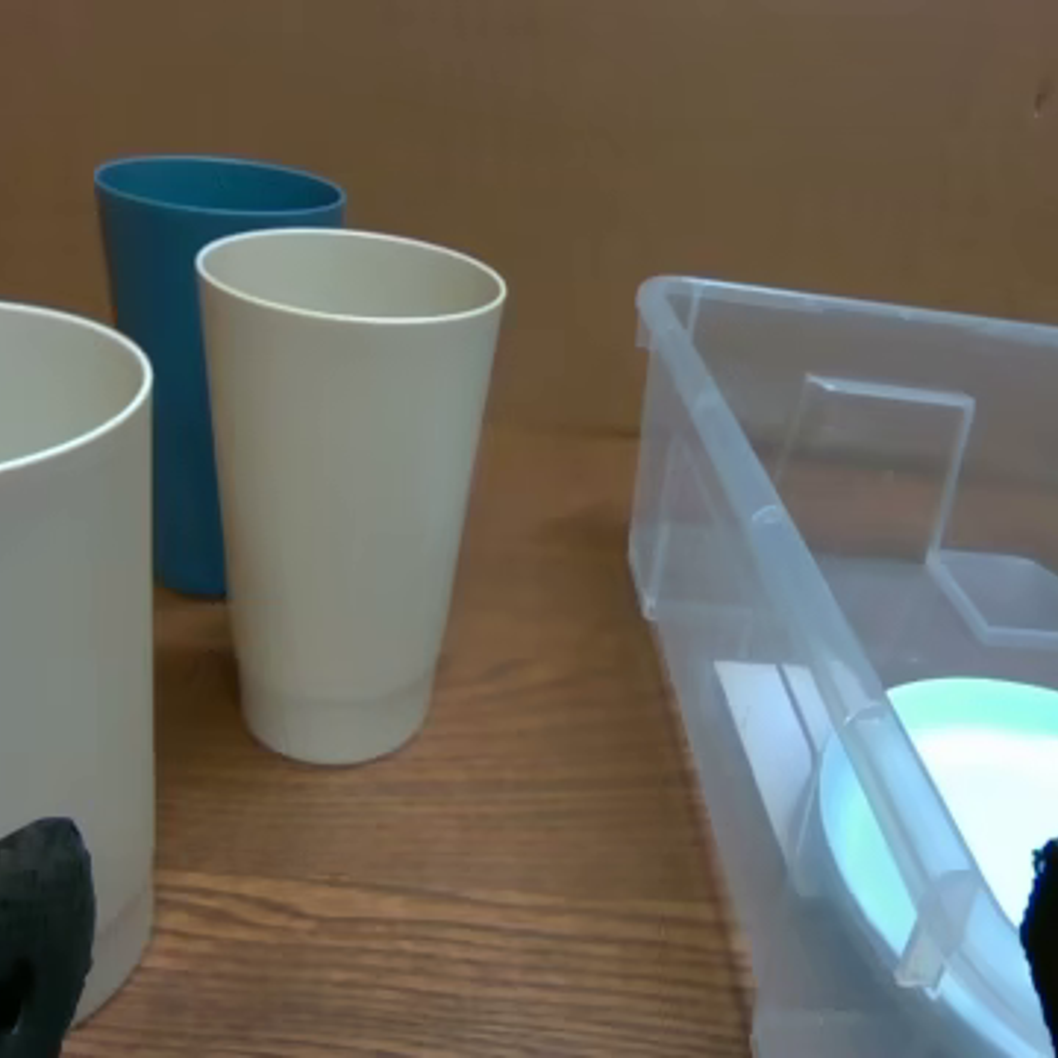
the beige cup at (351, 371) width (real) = 7.4 centimeters
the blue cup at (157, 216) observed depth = 31.5 centimeters
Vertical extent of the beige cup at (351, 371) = 16.6 centimeters
